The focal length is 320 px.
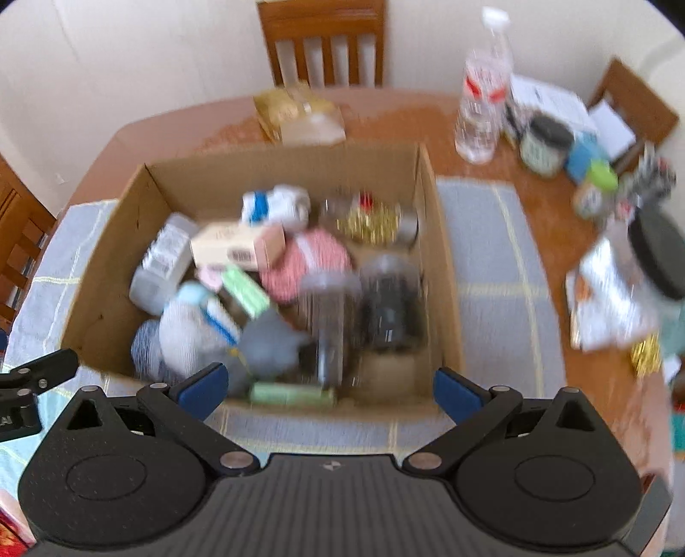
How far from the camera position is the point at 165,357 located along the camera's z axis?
0.211 metres

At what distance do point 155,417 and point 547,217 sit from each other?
0.439 m

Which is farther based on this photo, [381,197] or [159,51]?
[159,51]

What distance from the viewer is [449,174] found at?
1.224 feet

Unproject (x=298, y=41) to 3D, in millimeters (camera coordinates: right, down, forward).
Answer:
(-100, -759, 735)

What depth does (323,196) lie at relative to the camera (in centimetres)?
30.6

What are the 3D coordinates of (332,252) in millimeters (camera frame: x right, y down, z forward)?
(1, -37, 284)

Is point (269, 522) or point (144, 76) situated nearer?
point (269, 522)

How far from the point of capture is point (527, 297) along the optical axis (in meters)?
0.282

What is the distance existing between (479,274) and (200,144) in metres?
0.450

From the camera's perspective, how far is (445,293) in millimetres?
189

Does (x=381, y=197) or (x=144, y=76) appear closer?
(x=381, y=197)

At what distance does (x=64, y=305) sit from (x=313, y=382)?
36.1 centimetres

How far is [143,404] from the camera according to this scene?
0.073 meters

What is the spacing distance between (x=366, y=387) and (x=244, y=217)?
7.12 inches

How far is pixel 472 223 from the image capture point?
0.329 metres

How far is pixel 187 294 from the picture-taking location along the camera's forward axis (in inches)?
10.26
